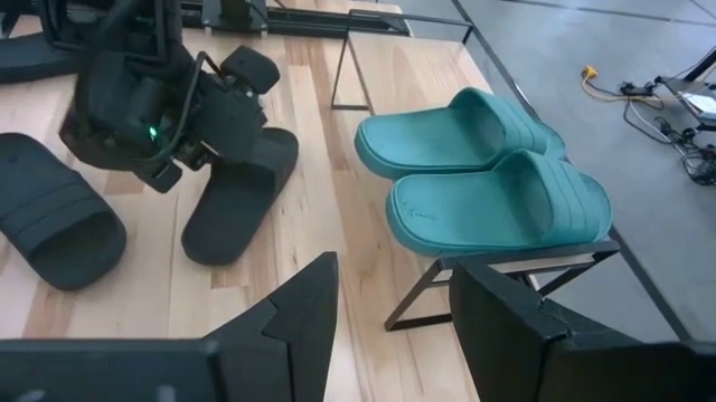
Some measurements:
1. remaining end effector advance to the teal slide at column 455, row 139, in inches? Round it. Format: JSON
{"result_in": 12}
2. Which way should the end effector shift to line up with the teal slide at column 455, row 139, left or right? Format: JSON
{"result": "right"}
